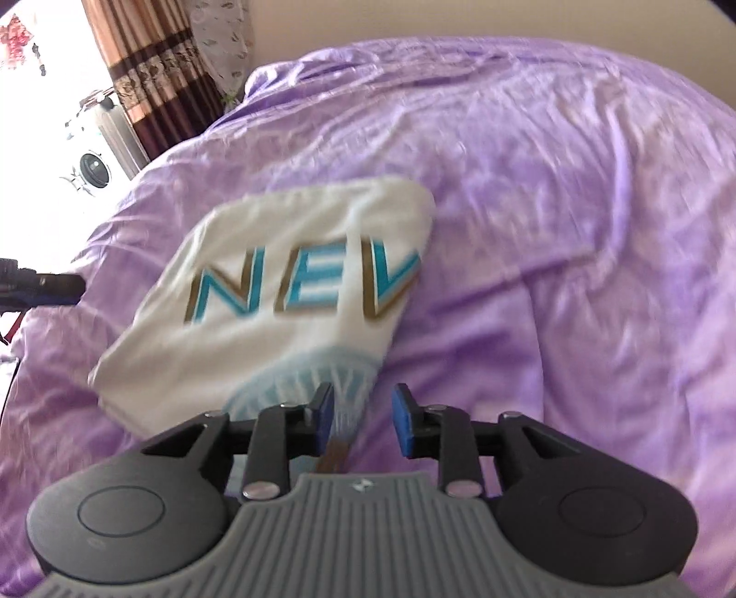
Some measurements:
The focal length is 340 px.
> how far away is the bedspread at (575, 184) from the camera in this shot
32.4 cm
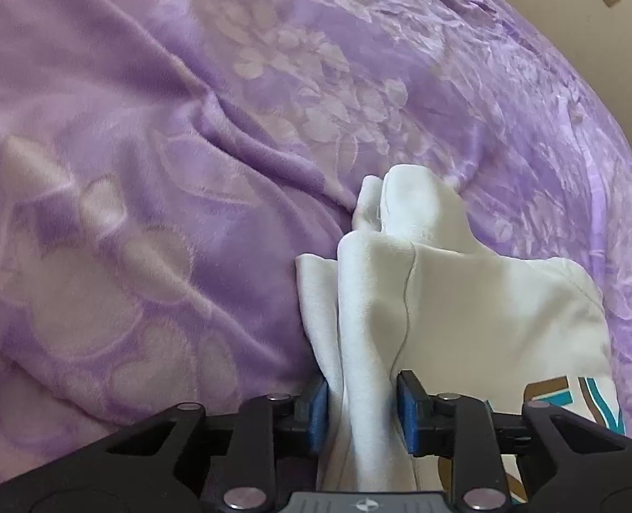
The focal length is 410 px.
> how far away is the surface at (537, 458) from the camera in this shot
7.0 cm
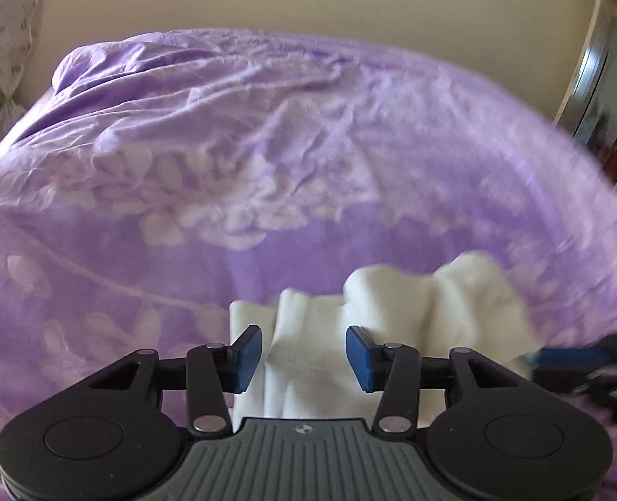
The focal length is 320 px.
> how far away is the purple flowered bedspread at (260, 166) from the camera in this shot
28.7 cm
